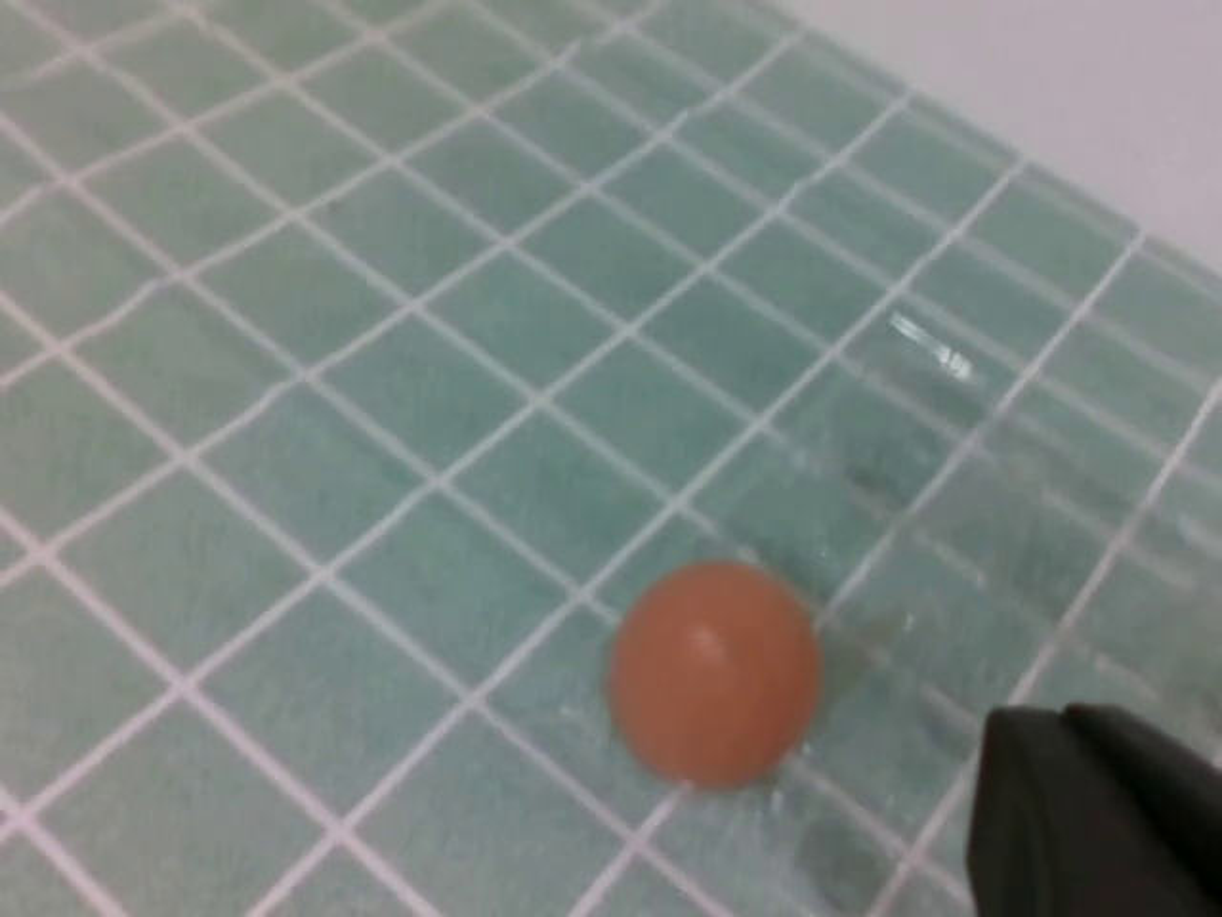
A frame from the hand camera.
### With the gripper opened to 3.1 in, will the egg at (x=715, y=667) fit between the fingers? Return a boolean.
true

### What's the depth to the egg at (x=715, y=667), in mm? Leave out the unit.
235

